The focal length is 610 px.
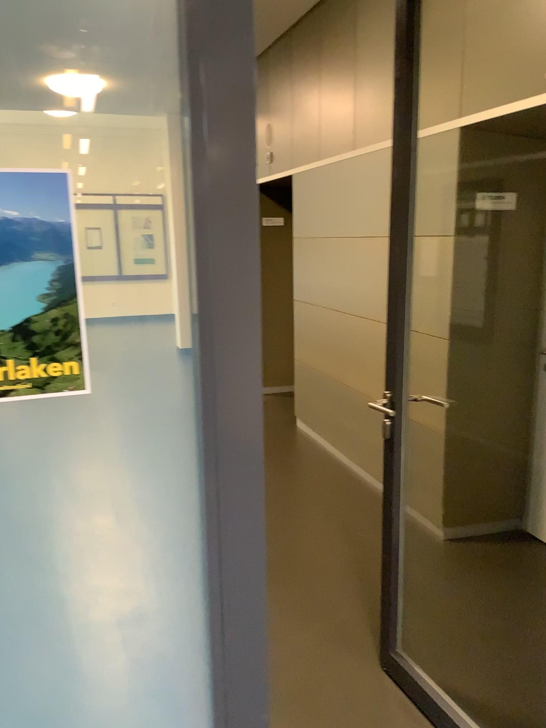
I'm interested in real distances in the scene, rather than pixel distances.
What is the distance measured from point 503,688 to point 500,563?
2.88 feet

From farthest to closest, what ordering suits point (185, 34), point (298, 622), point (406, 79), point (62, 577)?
point (62, 577) > point (298, 622) > point (406, 79) > point (185, 34)

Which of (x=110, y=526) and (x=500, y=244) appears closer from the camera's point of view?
(x=500, y=244)

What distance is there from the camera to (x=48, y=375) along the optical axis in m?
0.81

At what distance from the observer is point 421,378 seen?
10.3ft

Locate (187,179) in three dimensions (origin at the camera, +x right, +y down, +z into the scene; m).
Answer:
(-0.11, -0.24, 0.81)

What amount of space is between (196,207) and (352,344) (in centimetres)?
328

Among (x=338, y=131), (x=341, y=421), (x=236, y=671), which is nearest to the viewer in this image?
(x=236, y=671)

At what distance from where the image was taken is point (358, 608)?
2609mm

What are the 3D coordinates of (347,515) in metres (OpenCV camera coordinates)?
(0.44, 0.92, 3.52)

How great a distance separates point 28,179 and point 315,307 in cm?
406

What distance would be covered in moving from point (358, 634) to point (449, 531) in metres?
1.01

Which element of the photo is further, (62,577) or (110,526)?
(110,526)

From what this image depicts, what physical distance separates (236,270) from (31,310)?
10.8 inches

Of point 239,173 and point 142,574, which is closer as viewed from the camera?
point 239,173

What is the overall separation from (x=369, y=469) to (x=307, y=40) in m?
3.07

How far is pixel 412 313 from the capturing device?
2.98 meters

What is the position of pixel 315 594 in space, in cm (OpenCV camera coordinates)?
(20, 109, 276)

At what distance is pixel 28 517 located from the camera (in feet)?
11.6

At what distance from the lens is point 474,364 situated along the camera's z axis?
310 centimetres

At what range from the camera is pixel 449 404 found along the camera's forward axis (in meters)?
3.14

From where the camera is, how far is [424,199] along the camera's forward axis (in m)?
2.93

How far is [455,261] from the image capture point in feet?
9.81
